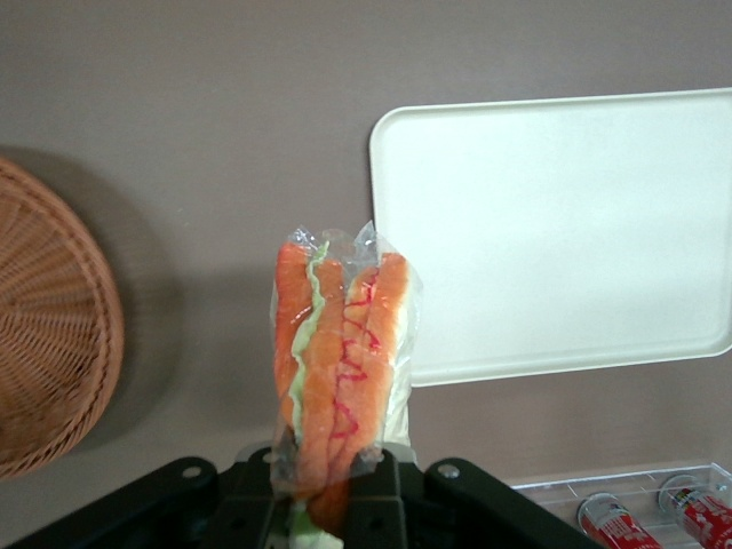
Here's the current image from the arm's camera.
[request] closer to camera: the spot at (379, 294) or the spot at (386, 435)? Tell me briefly.
[reply] That would be the spot at (386, 435).
[request] Judging by depth only, is the spot at (602, 442) nearer to the viewer than the spot at (100, 340)?
[reply] No.
[request] Give the depth of the spot at (0, 248) relative to the camera. Tell me briefly.
[reply] Maybe 38cm.
[request] i need the depth for the spot at (116, 438)
Tell me briefly.
[reply] Estimated at 44cm.
